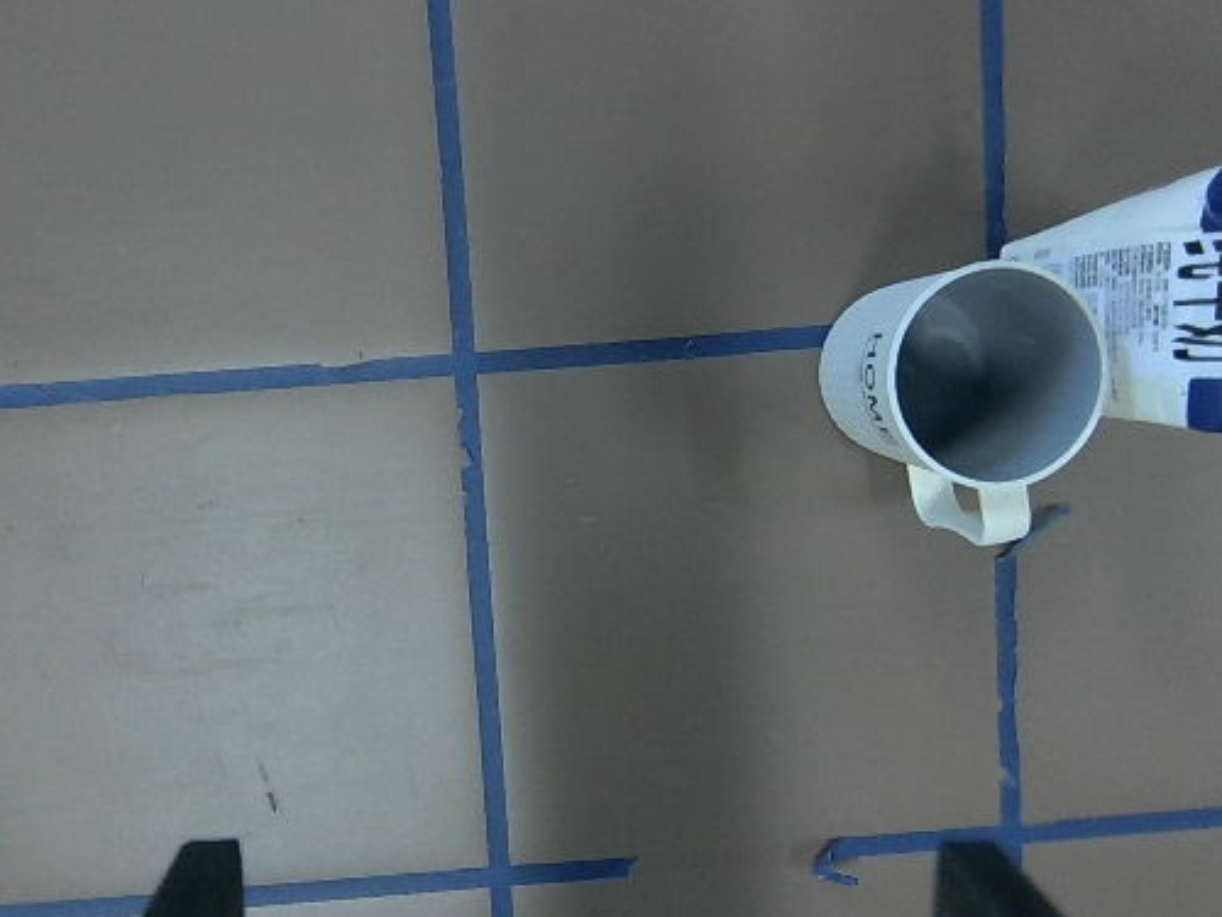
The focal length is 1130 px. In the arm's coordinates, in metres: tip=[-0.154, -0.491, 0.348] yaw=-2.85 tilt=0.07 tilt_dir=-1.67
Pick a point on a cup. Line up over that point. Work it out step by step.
Cup: at (966, 372)
Spot straight below the gripper: (506, 551)
Offset right in the picture ≈ 0.205 m
Offset up in the picture ≈ 0.076 m
Picture right, in the arm's axes = (cos(yaw), sin(yaw)) = (cos(-2.85), sin(-2.85)) = (-0.958, -0.287)
Picture up, in the arm's axes = (-sin(yaw), cos(yaw)) = (0.287, -0.958)
Move = offset right × picture right + offset up × picture up = 0.205 × (-0.958, -0.287) + 0.076 × (0.287, -0.958) = (-0.175, -0.132) m
New position = tip + move = (-0.154, -0.491) + (-0.175, -0.132) = (-0.329, -0.623) m
Distance to move = √((-0.175)² + (-0.132)²) = 0.219 m
Lined up to begin with (within 0.02 m)? 0.219 ≥ 0.02, so no
